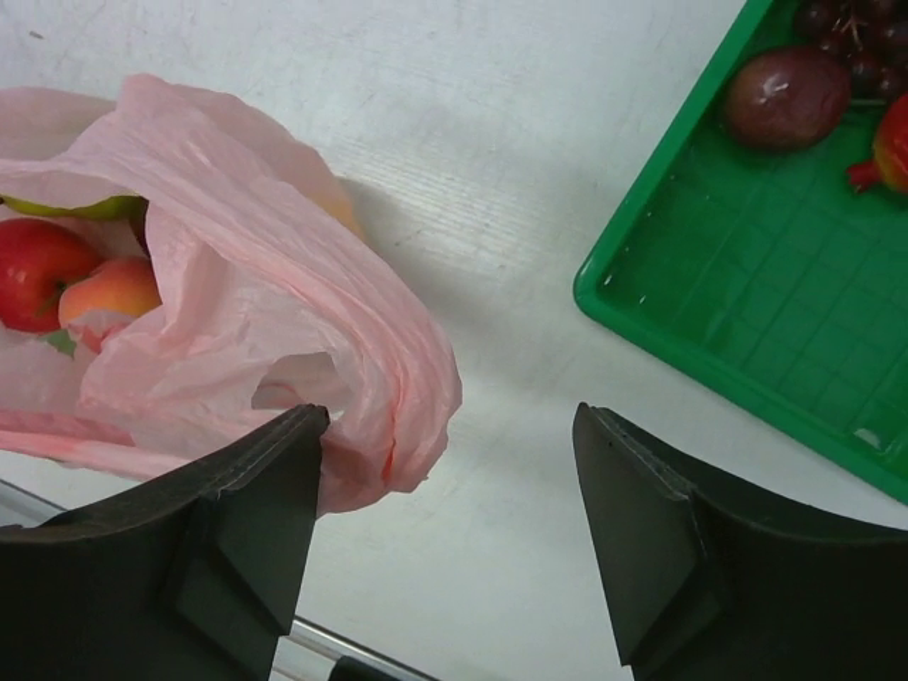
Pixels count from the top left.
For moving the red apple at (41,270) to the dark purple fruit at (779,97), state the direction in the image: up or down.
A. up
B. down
A. up
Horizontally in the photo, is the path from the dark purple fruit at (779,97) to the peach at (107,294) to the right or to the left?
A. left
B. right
A. left
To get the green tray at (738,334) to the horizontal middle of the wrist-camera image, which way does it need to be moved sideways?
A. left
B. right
A. left
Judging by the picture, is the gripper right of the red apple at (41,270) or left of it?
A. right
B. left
A. right
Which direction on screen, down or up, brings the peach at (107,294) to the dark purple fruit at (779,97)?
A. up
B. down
A. up
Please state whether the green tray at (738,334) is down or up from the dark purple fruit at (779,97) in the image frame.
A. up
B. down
B. down
